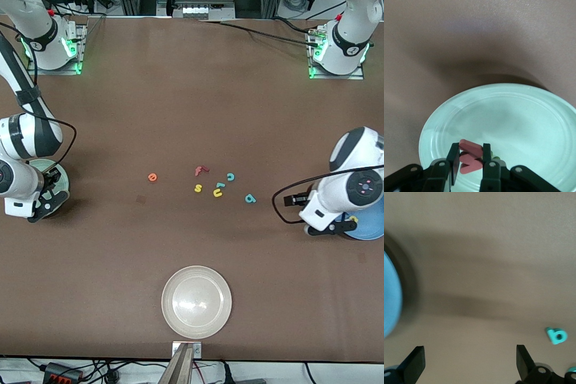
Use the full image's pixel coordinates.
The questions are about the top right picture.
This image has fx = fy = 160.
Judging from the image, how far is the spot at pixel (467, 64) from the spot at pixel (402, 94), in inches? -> About 3.4 inches
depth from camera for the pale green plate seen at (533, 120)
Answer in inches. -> About 7.0 inches
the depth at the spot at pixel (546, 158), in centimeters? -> About 19.9 centimeters
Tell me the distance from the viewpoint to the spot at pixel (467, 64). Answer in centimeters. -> About 16.3 centimeters
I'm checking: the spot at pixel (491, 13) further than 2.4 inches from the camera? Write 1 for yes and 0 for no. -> 1
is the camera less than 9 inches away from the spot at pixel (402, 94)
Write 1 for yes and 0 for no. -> 1
